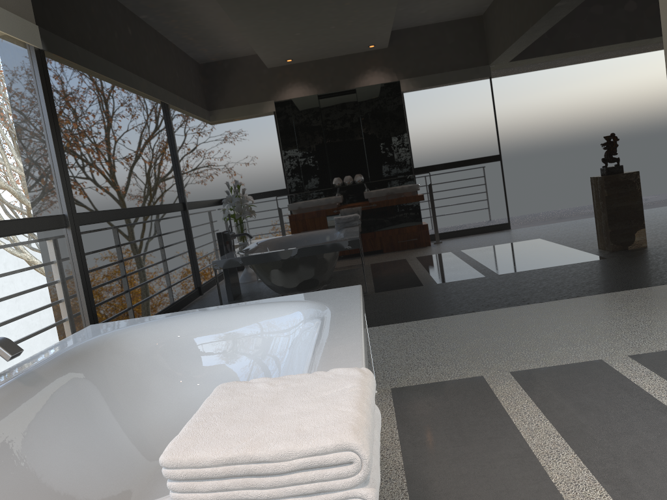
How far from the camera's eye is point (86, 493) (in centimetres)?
188

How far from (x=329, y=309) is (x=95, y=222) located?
2349 mm

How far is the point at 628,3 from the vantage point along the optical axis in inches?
144

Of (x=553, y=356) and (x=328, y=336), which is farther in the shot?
(x=553, y=356)

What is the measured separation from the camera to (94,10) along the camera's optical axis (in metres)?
3.79

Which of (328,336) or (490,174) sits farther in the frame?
(490,174)

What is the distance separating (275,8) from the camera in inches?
147

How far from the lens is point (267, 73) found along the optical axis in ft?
12.4

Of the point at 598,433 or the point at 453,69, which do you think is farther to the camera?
the point at 453,69

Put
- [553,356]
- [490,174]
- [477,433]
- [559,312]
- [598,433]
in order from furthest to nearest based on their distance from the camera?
1. [490,174]
2. [559,312]
3. [553,356]
4. [477,433]
5. [598,433]

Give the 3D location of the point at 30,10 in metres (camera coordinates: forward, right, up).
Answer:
(3.78, -1.98, 1.53)

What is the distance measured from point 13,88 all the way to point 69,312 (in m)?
2.95

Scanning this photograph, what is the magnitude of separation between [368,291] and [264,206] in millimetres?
914

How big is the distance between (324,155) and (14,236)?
11592 mm

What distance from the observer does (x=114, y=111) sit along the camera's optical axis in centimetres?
385

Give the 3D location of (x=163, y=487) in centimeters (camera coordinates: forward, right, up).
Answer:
(203, -60, -86)

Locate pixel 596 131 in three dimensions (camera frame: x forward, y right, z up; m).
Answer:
(3.74, 1.70, 0.73)

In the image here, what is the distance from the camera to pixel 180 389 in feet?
8.22

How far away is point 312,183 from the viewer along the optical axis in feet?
12.6

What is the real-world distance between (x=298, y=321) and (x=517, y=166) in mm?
2086

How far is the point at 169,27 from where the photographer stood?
12.4ft

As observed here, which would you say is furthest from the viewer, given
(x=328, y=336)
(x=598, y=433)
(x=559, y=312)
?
(x=559, y=312)

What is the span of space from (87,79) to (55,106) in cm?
28
